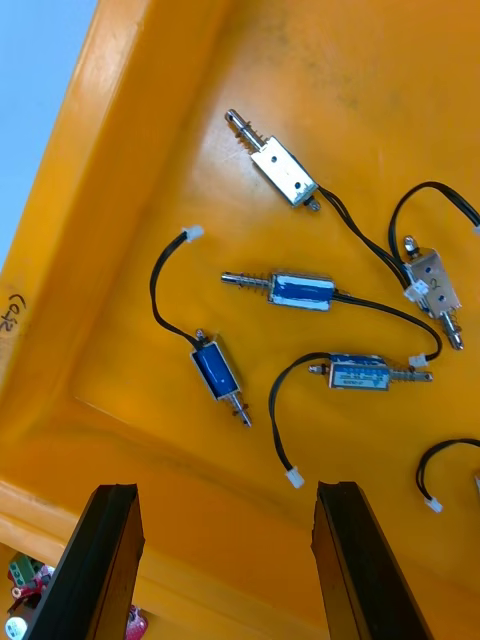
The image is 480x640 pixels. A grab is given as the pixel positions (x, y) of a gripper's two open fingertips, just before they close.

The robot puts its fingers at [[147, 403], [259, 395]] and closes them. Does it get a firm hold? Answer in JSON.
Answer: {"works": false, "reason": "slips"}

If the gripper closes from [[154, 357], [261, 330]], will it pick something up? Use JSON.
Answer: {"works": true}

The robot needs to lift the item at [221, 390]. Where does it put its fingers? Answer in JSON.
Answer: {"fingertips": [[156, 346], [241, 324]]}

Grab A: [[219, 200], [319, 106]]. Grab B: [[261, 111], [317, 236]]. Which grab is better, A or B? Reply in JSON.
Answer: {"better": "A", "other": "blocked"}

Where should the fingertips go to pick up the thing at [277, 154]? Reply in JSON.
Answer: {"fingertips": [[259, 207], [320, 152]]}

